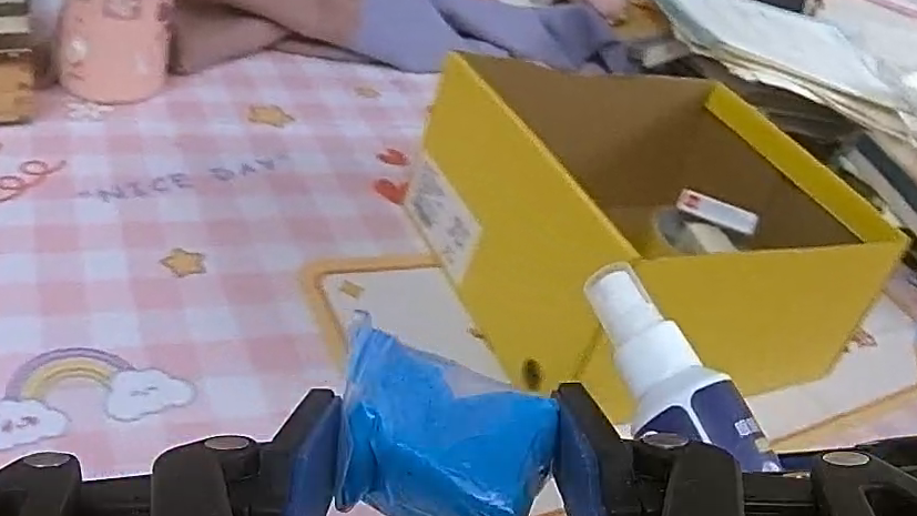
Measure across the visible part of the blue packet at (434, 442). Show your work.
Physical span ≈ 3.6 cm
Edges: (343, 408), (542, 483)
Span in the image = √((542 − 343)² + (483 − 408)²) = 213 px
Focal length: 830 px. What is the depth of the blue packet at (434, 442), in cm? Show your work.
Depth = focal length × physical span / span in the image = 830 × 3.6 / 213 = 14.0 cm
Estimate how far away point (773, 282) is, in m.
0.422
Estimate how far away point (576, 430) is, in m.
0.125
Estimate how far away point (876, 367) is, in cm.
56.8
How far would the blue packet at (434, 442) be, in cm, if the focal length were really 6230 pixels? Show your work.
Depth = focal length × physical span / span in the image = 6230 × 3.6 / 213 = 105.3 cm
